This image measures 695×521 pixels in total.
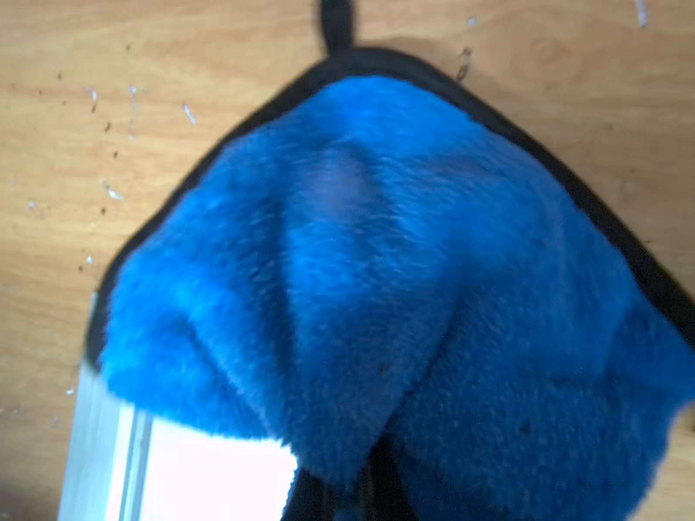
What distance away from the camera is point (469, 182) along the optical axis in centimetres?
9.7

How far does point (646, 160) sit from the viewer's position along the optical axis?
112mm

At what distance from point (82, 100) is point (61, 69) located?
0.021 m

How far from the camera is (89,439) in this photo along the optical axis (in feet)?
0.407

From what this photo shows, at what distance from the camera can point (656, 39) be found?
114 mm

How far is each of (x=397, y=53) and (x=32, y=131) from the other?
18.0 centimetres

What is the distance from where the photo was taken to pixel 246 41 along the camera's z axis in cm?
12.8

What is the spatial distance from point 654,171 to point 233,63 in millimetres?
170

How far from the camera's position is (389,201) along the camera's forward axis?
0.307 ft

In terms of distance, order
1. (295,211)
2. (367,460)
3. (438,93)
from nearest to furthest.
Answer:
(367,460) < (295,211) < (438,93)

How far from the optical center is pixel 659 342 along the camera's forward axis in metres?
0.100

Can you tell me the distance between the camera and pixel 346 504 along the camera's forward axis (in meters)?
0.061

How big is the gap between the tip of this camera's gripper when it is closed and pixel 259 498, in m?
0.058

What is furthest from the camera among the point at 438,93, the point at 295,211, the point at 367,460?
the point at 438,93

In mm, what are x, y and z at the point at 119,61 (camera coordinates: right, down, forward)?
(-110, -90, 134)

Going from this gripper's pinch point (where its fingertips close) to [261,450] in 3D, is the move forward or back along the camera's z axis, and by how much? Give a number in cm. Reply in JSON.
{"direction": "forward", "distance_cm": 2.3}

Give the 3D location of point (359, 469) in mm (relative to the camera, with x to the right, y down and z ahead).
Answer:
(2, 43, 65)

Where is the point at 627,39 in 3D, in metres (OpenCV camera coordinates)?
(0.103, -0.076, 0.114)

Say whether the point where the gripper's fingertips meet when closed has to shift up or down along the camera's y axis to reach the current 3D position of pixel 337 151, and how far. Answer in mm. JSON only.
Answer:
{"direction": "up", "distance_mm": 86}

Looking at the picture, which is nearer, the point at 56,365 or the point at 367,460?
the point at 367,460

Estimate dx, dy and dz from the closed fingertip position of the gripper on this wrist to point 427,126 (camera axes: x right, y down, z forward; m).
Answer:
(0.029, -0.095, 0.010)

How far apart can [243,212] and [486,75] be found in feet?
0.347

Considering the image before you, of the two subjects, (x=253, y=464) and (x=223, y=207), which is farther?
(x=253, y=464)

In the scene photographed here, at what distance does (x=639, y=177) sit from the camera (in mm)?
111

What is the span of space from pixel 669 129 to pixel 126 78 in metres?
0.225

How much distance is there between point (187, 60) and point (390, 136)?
0.104 m
